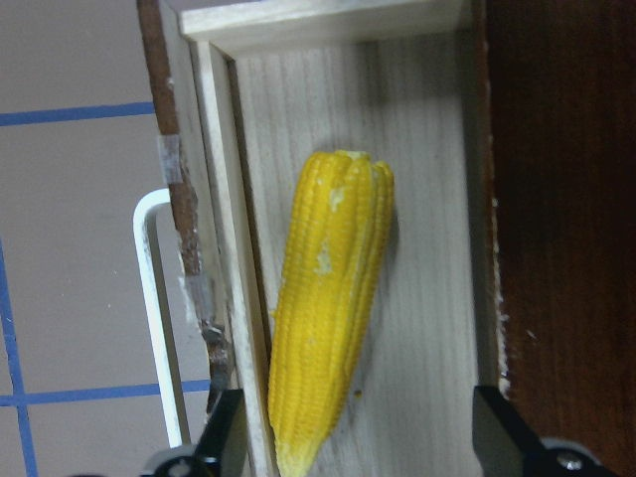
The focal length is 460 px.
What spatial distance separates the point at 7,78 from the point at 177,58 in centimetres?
26.1

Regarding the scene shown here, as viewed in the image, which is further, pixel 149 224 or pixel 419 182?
pixel 419 182

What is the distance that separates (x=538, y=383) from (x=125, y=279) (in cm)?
32.7

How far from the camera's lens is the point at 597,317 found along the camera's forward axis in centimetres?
19.0

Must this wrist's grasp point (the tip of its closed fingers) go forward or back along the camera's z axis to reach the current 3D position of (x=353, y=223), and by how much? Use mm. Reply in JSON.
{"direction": "forward", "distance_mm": 71}

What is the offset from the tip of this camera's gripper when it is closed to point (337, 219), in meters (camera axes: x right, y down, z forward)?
(-0.004, -0.068, 0.069)

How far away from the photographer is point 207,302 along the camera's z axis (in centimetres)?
21.2

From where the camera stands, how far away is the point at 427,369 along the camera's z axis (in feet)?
0.962

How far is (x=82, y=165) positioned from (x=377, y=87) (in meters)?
0.259

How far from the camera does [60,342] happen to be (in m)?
0.398

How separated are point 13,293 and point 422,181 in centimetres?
35.4

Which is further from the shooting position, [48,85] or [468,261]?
[48,85]

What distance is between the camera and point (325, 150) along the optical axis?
0.887 ft

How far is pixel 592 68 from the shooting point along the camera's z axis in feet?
0.580

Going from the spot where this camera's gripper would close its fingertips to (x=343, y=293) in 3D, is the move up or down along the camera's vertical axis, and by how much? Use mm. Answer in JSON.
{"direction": "up", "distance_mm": 30}

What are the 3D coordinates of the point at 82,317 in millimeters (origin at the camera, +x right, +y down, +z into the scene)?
(-204, 66, 396)

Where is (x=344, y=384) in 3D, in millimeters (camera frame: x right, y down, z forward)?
(13, 80, 258)

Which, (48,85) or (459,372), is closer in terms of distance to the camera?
(459,372)

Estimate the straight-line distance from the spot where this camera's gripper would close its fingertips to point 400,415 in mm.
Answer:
154

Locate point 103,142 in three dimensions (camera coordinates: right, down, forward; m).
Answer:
(-0.179, -0.081, 0.380)

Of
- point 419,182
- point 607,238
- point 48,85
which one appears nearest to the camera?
point 607,238

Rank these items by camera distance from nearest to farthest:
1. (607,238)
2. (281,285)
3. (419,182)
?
(607,238), (281,285), (419,182)

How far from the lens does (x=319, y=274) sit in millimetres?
237

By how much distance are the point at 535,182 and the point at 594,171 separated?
24mm

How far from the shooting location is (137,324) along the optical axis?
398 millimetres

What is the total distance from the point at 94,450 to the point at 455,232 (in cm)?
36.6

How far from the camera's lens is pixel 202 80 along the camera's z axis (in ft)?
0.742
